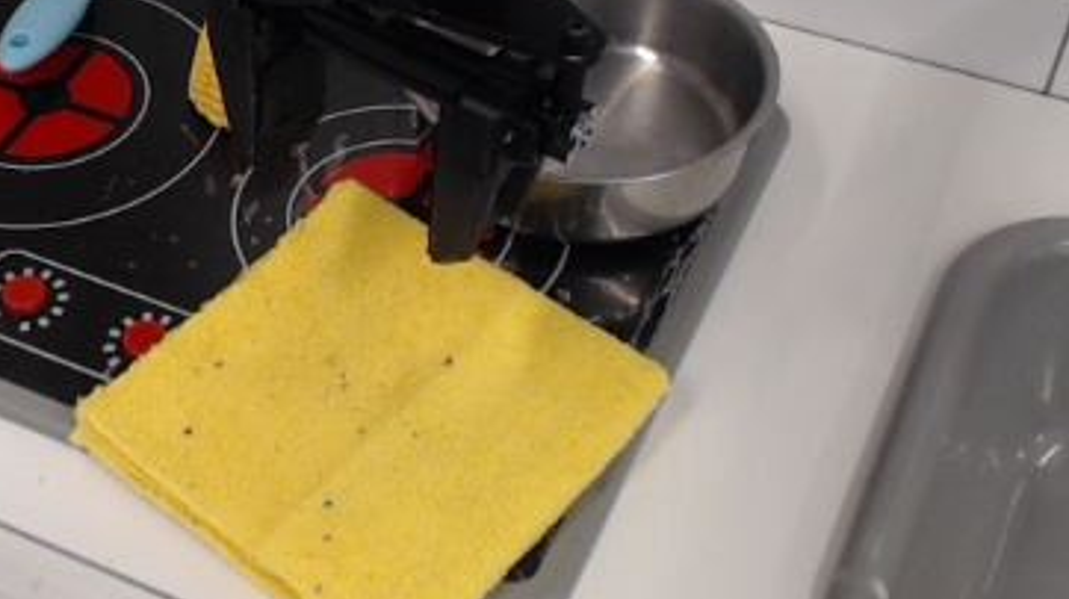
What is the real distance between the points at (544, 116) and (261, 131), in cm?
7.9
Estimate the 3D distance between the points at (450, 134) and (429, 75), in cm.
1.6
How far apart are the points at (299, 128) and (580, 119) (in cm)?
8.8
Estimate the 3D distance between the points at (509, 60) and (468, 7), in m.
0.015
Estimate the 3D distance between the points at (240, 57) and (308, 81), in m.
0.028
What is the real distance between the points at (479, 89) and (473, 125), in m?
0.007
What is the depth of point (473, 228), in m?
0.389
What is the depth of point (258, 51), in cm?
40.4
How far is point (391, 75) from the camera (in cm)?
39.0
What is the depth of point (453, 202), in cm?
38.6
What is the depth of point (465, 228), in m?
0.389
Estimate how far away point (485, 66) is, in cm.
37.0
